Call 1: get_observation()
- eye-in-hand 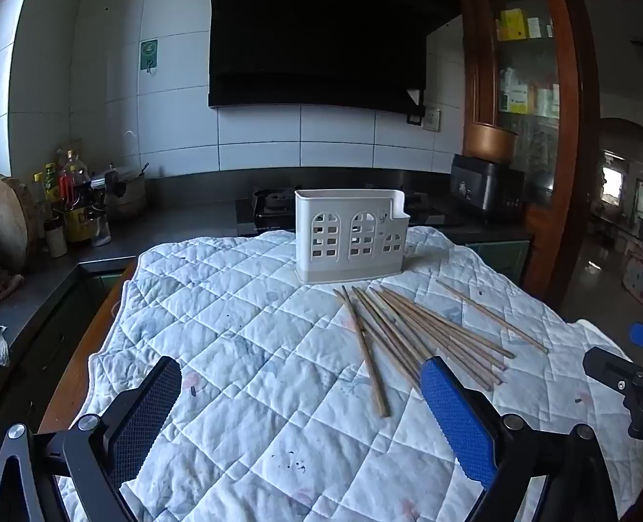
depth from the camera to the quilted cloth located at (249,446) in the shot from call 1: 0.212 metres
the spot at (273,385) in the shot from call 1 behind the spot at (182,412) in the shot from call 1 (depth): 0.046 metres
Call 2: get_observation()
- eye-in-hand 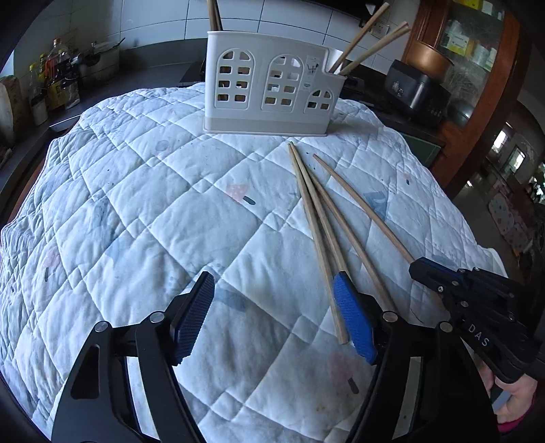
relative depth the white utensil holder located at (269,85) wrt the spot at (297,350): 0.103 metres
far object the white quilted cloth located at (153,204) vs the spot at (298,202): the spot at (298,202)
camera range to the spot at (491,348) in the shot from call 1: 0.338 metres
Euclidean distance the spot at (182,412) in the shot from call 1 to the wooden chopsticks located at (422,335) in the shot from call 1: 0.300 metres
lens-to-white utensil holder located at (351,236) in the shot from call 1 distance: 0.465 metres
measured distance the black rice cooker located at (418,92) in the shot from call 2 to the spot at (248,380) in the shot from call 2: 0.997 metres
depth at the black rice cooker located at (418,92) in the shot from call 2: 0.589 metres
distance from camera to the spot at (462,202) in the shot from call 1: 1.076 metres
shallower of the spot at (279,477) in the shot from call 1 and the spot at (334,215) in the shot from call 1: the spot at (279,477) in the shot from call 1
